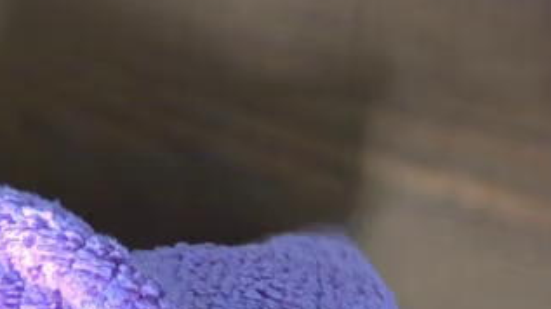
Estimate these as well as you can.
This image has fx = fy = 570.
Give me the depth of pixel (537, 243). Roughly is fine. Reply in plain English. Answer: 0.31m or so.
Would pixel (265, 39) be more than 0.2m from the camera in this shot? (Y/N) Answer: Y
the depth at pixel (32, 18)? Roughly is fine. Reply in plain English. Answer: Roughly 0.32m from the viewpoint.
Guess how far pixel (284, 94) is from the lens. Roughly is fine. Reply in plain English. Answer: 0.32m or so.
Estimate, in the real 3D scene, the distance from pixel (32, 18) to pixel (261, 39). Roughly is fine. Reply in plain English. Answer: I'd say 0.14m.
